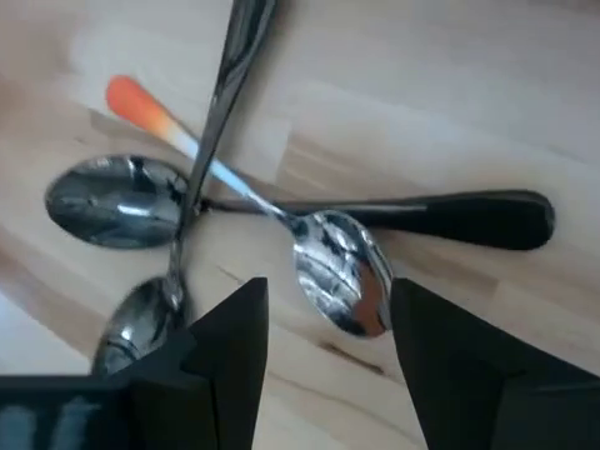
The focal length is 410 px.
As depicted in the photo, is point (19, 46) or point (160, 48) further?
point (19, 46)

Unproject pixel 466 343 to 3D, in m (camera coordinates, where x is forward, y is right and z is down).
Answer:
(0.070, 0.029, 0.020)

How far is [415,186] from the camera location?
0.141 m

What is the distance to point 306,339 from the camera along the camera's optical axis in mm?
163

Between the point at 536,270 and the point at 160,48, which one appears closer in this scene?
the point at 536,270

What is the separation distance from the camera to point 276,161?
162 mm

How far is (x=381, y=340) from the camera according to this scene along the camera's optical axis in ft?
0.495

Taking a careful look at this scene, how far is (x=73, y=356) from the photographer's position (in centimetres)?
22.6

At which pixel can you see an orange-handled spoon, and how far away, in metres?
(344, 270), 0.139 metres

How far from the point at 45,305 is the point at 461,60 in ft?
0.809

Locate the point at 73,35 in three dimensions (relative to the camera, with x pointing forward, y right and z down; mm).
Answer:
(204, -116, -97)

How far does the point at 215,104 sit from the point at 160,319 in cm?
9.8

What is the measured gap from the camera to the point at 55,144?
0.216 m

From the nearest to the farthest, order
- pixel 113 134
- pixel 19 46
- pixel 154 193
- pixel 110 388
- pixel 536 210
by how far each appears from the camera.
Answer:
1. pixel 110 388
2. pixel 536 210
3. pixel 154 193
4. pixel 113 134
5. pixel 19 46

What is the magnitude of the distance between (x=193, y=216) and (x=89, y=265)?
3.09 inches

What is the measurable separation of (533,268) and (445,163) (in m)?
0.043

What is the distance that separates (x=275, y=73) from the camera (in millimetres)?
158

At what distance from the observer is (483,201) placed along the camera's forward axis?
0.426 feet
